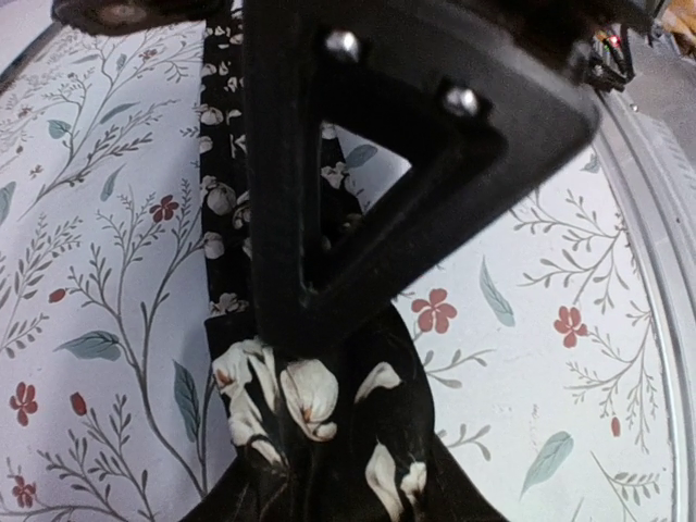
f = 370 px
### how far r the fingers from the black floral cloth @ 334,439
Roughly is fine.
The black floral cloth @ 334,439 lies roughly 2 cm from the fingertips.

